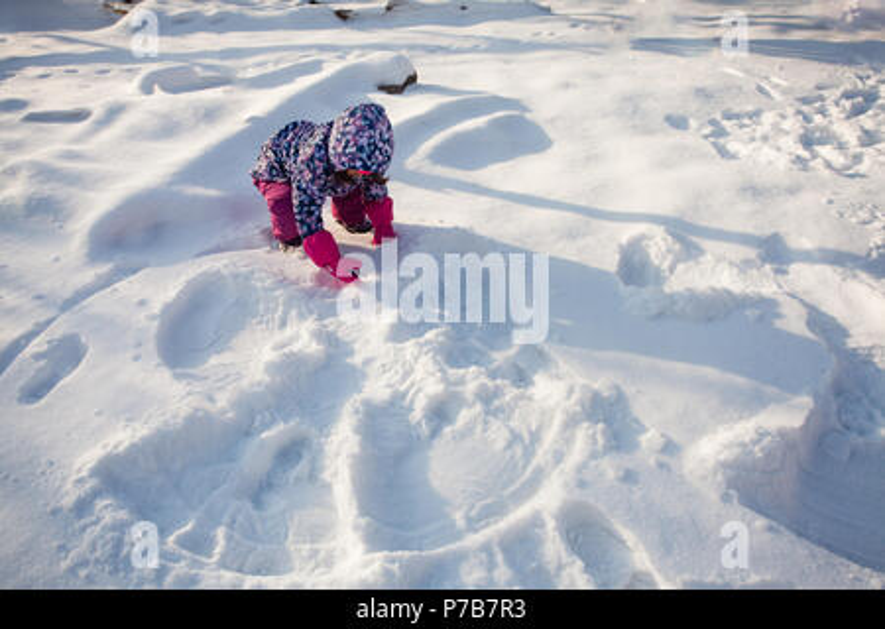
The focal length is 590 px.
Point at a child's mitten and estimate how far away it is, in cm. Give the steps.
Position in the image: (331, 256)
Opposite edges: (307, 236), (354, 278)
Span in the image = √((354 − 307)² + (278 − 236)²) = 63 px
Physical span ≈ 20.9 cm
Depth = focal length × physical span ÷ span in the image = 590 × 20.9 ÷ 63 = 195.7 cm
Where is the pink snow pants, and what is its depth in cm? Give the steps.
Position in the image: (288, 213)
Opposite edges: (268, 205), (364, 211)
Span in the image = √((364 − 268)² + (211 − 205)²) = 96 px
Physical span ≈ 34.1 cm
Depth = focal length × physical span ÷ span in the image = 590 × 34.1 ÷ 96 = 209.6 cm
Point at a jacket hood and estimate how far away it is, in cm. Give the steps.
Position in the image: (362, 140)
Opposite edges: (353, 168), (372, 103)
Span in the image = √((372 − 353)² + (168 − 103)²) = 68 px
Physical span ≈ 20.5 cm
Depth = focal length × physical span ÷ span in the image = 590 × 20.5 ÷ 68 = 177.9 cm
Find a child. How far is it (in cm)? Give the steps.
Position in the image: (325, 175)
Opposite edges: (307, 256), (356, 105)
Span in the image = √((356 − 307)² + (256 − 105)²) = 159 px
Physical span ≈ 52.8 cm
Depth = focal length × physical span ÷ span in the image = 590 × 52.8 ÷ 159 = 195.9 cm
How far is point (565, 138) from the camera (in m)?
2.725
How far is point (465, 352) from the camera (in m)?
1.791
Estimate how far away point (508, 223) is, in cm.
223.3
